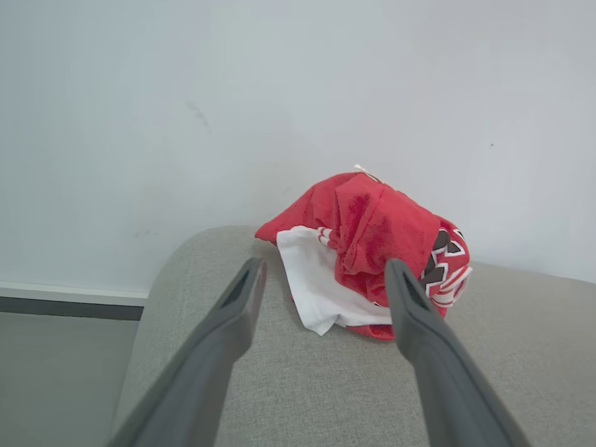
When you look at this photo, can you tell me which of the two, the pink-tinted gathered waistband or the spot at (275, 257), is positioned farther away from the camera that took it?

I don't see the pink-tinted gathered waistband anywhere in the frame.

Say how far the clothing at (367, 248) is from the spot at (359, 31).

I get 36.3 cm.

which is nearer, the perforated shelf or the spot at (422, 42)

I can't find the perforated shelf in this picture.

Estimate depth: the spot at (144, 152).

Roughly 48.2 cm.

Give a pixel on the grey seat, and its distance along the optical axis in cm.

(336, 385), 22.1 cm

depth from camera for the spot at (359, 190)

The camera is 23.6 cm from the spot at (359, 190).

